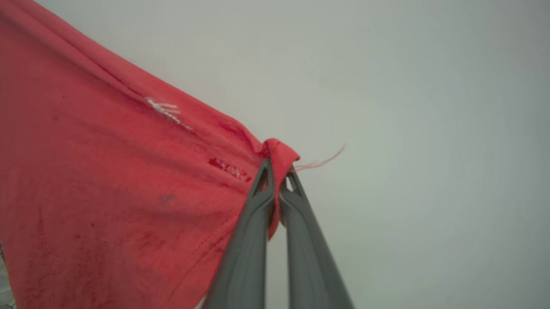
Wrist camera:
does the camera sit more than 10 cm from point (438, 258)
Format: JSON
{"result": true}
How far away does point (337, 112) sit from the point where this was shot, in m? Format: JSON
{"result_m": 0.266}
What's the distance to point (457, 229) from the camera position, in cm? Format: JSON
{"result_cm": 28.4}
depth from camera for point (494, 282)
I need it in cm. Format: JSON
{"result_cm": 29.2}
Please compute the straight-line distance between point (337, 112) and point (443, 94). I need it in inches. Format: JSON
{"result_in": 5.3}
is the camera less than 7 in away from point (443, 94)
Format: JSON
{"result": false}
